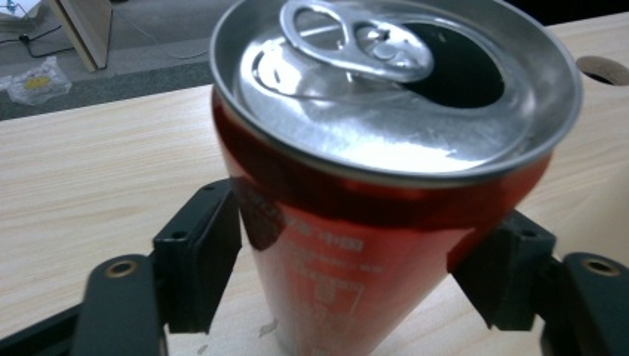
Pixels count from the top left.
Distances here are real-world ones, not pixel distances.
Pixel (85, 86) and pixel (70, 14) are 25 cm apart.
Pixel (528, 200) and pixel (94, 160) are 29 cm apart.
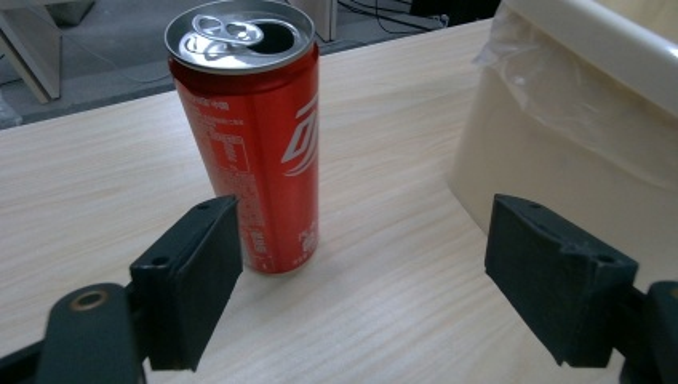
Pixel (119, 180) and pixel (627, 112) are 31 cm apart.
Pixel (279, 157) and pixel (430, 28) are 186 cm apart.
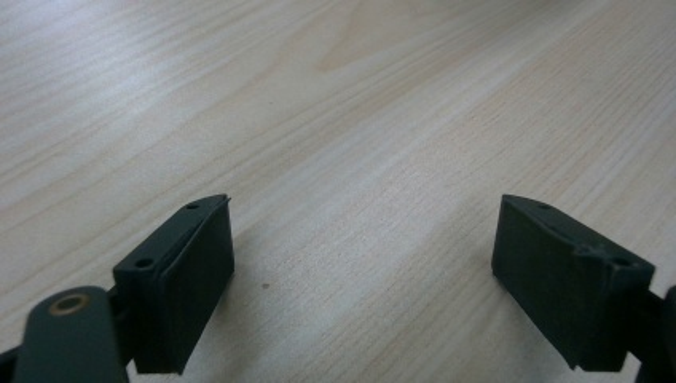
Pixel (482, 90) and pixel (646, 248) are 8 cm apart.
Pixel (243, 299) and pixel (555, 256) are 8 cm apart.
